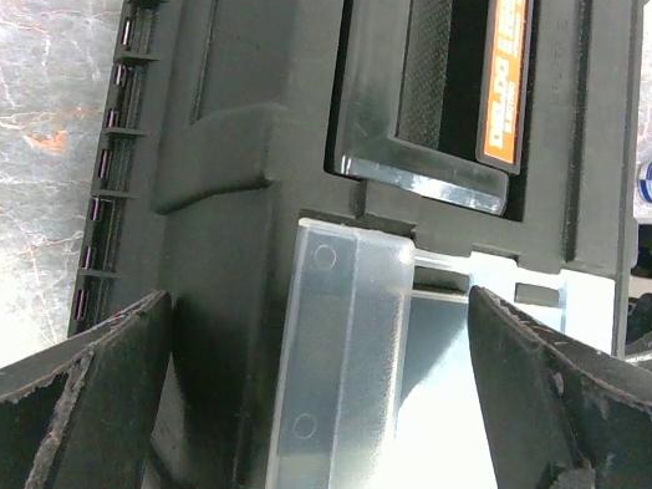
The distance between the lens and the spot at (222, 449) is twelve centimetres.
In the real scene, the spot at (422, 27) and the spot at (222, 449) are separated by fourteen centimetres, point to point.
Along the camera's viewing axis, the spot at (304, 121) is thirteen centimetres out.
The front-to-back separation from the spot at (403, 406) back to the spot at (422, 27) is two centimetres.
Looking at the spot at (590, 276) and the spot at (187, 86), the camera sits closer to the spot at (187, 86).
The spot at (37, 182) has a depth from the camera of twenty-seven centimetres.
